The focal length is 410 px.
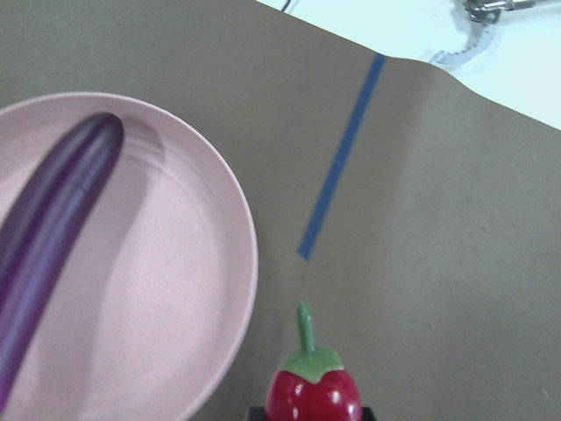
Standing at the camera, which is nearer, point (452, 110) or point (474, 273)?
point (474, 273)

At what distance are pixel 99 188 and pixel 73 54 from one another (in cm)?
12.9

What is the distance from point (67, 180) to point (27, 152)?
5.4cm

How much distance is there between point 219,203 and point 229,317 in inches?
2.94

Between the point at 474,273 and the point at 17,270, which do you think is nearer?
the point at 17,270

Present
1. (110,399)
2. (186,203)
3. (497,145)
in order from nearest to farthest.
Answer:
(110,399) → (186,203) → (497,145)

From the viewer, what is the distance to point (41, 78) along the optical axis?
30.8 centimetres

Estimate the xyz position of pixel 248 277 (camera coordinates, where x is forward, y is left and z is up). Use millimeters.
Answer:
(251, 20, -40)

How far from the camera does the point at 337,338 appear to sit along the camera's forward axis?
0.880 ft

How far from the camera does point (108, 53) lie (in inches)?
12.53

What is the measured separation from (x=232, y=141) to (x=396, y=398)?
0.209 metres

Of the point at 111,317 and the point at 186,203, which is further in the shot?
the point at 186,203

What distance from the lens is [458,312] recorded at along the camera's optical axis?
0.919ft

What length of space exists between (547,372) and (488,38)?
30.7 centimetres

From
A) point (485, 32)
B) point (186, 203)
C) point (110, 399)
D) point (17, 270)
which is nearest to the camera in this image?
point (17, 270)

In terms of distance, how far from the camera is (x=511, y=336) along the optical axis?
27.8 cm

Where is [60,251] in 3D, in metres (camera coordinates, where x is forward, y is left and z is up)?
(0.237, 0.128, -0.022)

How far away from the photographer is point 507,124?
321 mm

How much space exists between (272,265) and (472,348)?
0.146 metres

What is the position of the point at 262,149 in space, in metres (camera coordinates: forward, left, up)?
(0.303, 0.014, 0.047)

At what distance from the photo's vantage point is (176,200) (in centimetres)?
28.2

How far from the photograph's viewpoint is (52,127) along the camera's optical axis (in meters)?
0.269

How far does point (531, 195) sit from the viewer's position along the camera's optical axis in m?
0.306
